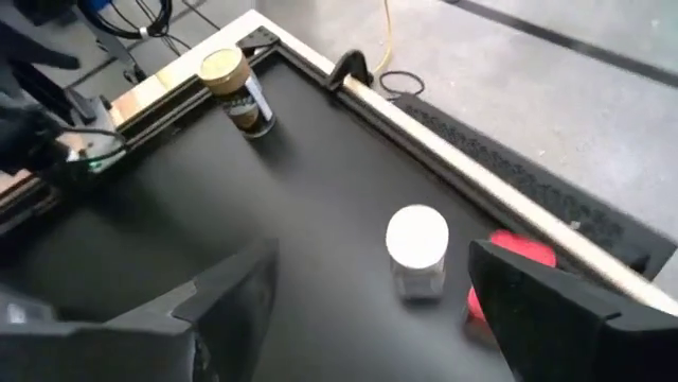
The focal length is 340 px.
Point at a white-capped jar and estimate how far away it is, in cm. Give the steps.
Pixel: (416, 253)
Edges: (388, 252), (446, 252)
Apparent span = 446 - 388 = 58 px
True span ≈ 4.1 cm
Distance from the camera = focal length · true span / apparent span = 340 · 4.1 / 58 = 24.0 cm
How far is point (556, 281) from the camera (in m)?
0.07
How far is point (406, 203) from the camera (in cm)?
38.9
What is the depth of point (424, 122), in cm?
75.9
